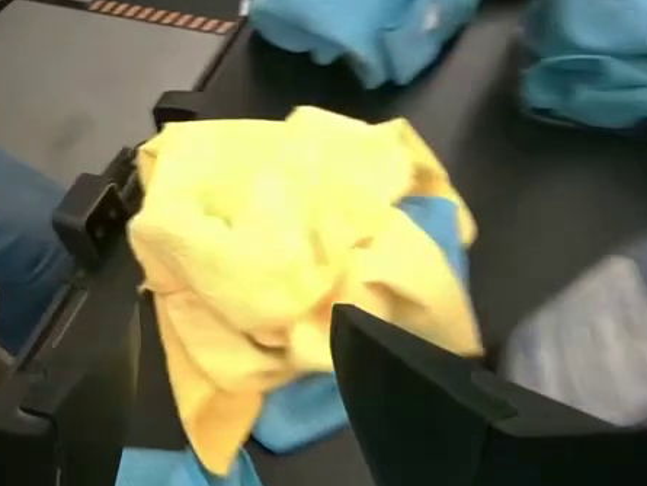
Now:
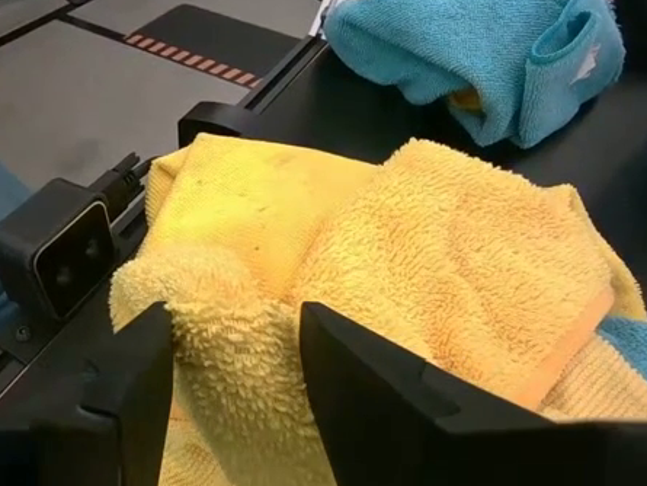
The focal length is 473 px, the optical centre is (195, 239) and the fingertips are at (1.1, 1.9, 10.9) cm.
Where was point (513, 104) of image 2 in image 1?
[383, 58]
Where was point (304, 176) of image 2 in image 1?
[243, 141]
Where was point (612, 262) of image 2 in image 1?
[425, 164]
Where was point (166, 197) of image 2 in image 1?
[152, 170]
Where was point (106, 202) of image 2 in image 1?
[116, 183]
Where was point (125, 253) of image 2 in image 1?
[132, 211]
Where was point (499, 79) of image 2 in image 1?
[368, 43]
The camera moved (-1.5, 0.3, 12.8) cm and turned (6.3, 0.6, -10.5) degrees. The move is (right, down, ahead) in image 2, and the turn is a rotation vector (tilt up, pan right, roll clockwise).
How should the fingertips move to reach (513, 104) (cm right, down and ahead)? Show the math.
Match in image 1: (383, 58)
Lens distortion: small
Corrected for the turn = (383, 58) rotated by (-6.3, -0.6, 10.5) degrees = (396, 151)
Parallax in x = 396 - 513 = -117 px
Pixels from centre = 396 - 195 = 201 px
Depth = (focal length × move right - pixels from centre × move ahead) / parallax = (473 × (-1.5) - 201 × 12.8) / (-117) = (-709.5 - 2572.8) / (-117) = -3282.3 / (-117) = 28.1 cm
Right of the camera ≈ 19.2 cm
Down from the camera ≈ -8.1 cm
Offset = (right, down, depth) - fingertips = (19.2, -8.1, 28.1) - (1.1, 1.9, 10.9) = (18.1, -10.0, 17.2) cm
Between the fingers? no
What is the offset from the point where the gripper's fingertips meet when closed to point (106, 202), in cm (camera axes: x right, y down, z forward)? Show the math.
Match in image 1: (116, 183)
Lens distortion: small
Corrected for the turn = (116, 183) rotated by (-6.3, -0.6, 10.5) degrees = (118, 221)
Parallax in y = 221 - 202 = 19 px
Pixels from centre = 221 - 239 = -18 px
Depth = (focal length × move down - pixels from centre × move ahead) / parallax = (473 × 0.3 - (-18) × 12.8) / 19 = (141.9 - (-230.4)) / 19 = 372.3 / 19 = 19.6 cm
Right of the camera = (x - centre x) × depth / focal length = (106 - 195) × 19.6 / 473 = -3.7 cm
Down from the camera = (y - centre y) × depth / focal length = (202 - 239) × 19.6 / 473 = -1.5 cm
Offset = (right, down, depth) - fingertips = (-3.7, -1.5, 19.6) - (1.1, 1.9, 10.9) = (-4.8, -3.4, 8.7) cm
Between the fingers? no
